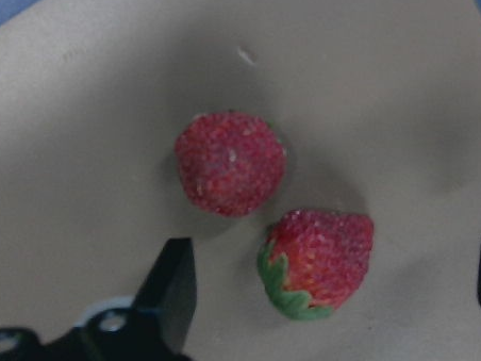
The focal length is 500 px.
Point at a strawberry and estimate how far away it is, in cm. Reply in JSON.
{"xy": [313, 257], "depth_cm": 13.8}
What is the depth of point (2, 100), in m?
0.159
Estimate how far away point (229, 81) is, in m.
0.155
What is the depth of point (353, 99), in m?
0.155
